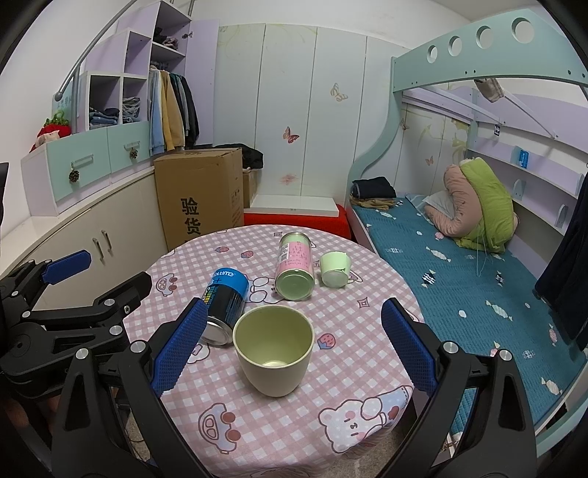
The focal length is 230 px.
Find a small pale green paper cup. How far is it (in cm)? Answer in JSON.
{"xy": [334, 268], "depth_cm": 39.4}
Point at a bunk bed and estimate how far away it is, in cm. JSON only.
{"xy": [459, 265], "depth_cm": 98.1}
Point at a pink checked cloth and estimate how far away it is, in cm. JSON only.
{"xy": [367, 324], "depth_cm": 33.9}
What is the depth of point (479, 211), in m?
1.049
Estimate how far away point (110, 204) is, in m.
0.735
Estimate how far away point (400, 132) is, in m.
1.554
